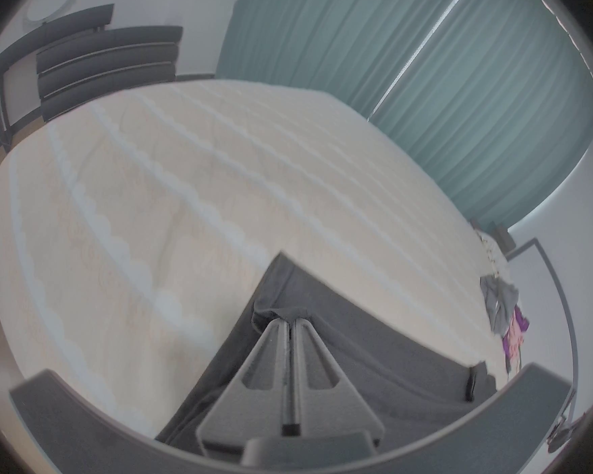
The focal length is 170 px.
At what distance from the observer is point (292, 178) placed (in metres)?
0.235

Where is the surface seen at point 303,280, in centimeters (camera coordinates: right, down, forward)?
(0.7, 4.0, 15.6)

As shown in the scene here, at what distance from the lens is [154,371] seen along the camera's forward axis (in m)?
0.073

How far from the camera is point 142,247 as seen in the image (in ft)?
0.347

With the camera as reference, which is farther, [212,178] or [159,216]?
[212,178]

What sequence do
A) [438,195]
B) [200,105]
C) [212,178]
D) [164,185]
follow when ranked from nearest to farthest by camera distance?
[164,185] < [212,178] < [200,105] < [438,195]

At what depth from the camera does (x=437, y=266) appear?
0.317 m

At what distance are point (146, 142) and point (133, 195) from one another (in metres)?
0.095

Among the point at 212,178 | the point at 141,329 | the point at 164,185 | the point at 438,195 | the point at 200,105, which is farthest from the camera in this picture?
the point at 438,195

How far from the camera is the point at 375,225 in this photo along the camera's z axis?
27.2 cm

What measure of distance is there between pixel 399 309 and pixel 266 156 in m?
0.282

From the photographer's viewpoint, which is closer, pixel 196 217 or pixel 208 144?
pixel 196 217

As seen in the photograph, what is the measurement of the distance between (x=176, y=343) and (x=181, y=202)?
0.388 ft

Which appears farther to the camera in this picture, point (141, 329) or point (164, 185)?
point (164, 185)

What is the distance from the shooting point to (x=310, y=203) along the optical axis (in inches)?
8.80

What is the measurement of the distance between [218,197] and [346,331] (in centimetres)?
17.6

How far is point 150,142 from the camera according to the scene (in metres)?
0.159

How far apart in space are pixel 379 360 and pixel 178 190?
254mm

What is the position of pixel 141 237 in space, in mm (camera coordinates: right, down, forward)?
(-122, 1, 109)

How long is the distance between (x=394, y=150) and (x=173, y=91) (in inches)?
35.09

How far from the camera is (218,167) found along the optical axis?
7.33 inches

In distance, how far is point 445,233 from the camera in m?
0.462

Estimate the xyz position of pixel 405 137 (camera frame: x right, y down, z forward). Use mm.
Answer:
(880, -786, 1145)
